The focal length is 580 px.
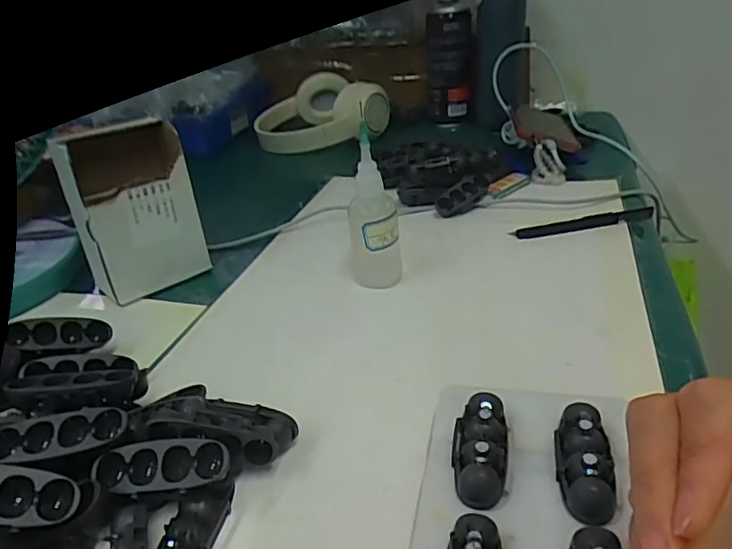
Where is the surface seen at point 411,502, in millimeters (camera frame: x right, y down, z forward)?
(22, 111, 282)

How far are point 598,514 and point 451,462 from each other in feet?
0.220

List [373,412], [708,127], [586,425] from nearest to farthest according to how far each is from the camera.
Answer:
[586,425], [373,412], [708,127]

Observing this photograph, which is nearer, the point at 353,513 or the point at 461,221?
the point at 353,513

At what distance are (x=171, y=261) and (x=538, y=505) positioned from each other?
34.9 cm

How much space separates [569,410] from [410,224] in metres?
0.302

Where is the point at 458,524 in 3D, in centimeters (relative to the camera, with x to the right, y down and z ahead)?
(3.7, 10.1, 23.4)

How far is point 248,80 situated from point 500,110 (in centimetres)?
39.1

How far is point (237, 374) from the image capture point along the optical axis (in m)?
0.383

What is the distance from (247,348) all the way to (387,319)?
0.103 metres

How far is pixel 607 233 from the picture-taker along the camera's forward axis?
0.522 m

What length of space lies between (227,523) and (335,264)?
0.262 meters

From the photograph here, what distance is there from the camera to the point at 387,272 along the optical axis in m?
0.465

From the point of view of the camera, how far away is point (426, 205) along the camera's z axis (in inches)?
22.87

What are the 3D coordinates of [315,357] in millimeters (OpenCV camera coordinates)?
(-35, 57, 395)

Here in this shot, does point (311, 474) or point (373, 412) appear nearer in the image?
point (311, 474)

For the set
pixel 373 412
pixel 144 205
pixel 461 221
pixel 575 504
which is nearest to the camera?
pixel 575 504

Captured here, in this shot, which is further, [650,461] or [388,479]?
[388,479]

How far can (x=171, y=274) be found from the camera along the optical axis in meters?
0.485

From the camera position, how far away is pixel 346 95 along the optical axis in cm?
84.3

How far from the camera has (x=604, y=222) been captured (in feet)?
1.698

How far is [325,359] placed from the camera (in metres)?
0.388

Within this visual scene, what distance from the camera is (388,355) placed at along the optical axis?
15.14 inches
